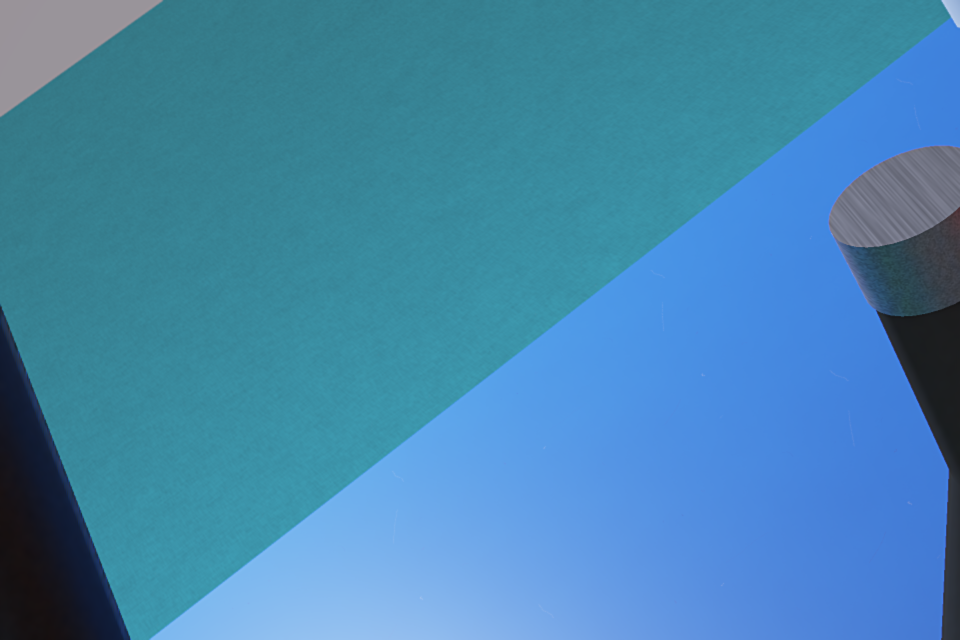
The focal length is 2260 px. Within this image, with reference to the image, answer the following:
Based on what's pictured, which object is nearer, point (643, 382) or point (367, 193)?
point (643, 382)

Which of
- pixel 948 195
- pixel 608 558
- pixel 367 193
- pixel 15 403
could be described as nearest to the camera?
pixel 948 195

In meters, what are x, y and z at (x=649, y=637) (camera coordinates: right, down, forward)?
(0.064, 0.120, 0.856)

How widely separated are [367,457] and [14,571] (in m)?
2.50

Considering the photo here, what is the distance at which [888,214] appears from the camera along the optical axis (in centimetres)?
42.1

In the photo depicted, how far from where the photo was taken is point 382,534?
1.00 metres

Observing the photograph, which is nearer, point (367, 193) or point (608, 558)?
point (608, 558)

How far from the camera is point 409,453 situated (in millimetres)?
1045

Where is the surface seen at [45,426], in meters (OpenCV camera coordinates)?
(-0.092, 0.022, 0.477)

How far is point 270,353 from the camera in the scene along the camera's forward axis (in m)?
3.31

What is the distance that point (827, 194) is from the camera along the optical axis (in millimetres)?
1042

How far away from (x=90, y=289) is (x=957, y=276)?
3.48m

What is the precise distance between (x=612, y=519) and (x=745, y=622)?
0.10 meters

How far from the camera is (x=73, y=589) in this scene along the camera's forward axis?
467 millimetres

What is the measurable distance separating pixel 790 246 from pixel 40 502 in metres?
0.61

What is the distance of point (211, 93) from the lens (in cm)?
426.2

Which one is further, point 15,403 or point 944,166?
point 15,403

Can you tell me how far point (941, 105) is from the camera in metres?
1.05

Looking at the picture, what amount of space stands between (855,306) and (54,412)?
8.814ft

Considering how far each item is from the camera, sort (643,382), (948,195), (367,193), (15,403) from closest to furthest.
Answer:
(948,195)
(15,403)
(643,382)
(367,193)

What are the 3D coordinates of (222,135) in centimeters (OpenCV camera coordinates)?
(-46.3, -33.2, 406.9)

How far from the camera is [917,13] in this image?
3151 mm

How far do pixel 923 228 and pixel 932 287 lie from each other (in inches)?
0.48
